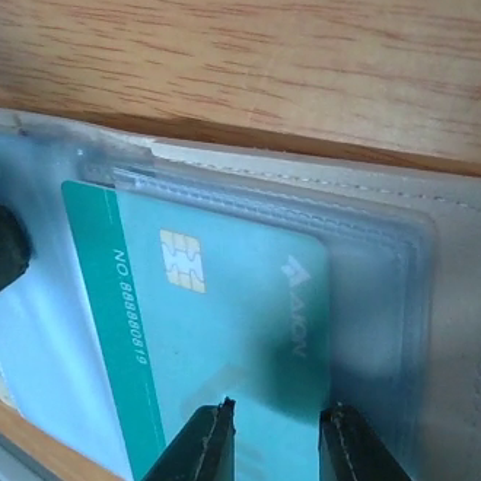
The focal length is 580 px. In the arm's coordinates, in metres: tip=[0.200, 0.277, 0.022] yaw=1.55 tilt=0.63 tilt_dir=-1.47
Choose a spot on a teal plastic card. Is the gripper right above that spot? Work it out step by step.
Teal plastic card: pixel (210, 300)
Spot straight below the gripper: (295, 414)
Offset right in the image ≈ -0.017 m
Offset up in the image ≈ 0.018 m
Image right, in the arm's axes = (cos(yaw), sin(yaw)) = (cos(1.55), sin(1.55)) = (0.021, 1.000)
Image up, in the arm's axes = (-sin(yaw), cos(yaw)) = (-1.000, 0.021)
Move = offset right × image right + offset up × image up = -0.017 × (0.021, 1.000) + 0.018 × (-1.000, 0.021) = (-0.018, -0.017) m
New position = tip + move = (0.200, 0.277) + (-0.018, -0.017) = (0.182, 0.260) m
Distance to move = √((-0.018)² + (-0.017)²) = 0.025 m
Lined up (within 0.02 m)? 0.025 ≥ 0.02, so no
